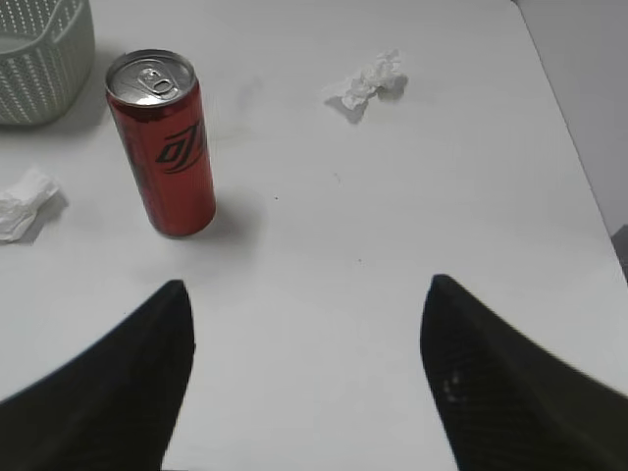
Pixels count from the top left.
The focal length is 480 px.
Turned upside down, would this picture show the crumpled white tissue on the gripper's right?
yes
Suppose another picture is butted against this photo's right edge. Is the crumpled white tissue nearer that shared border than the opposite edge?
no
